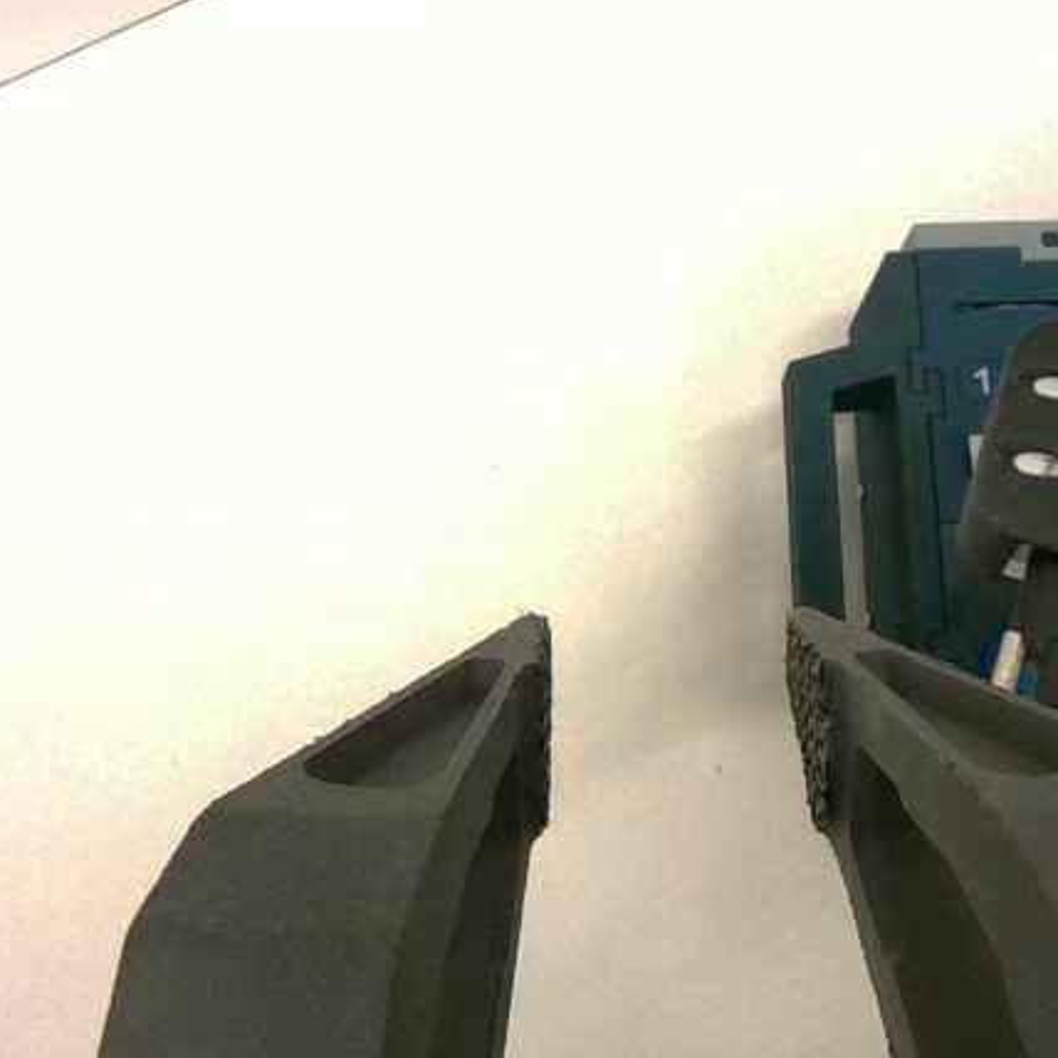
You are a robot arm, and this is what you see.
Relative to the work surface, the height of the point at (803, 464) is 86 mm.
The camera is 441 mm above the work surface.
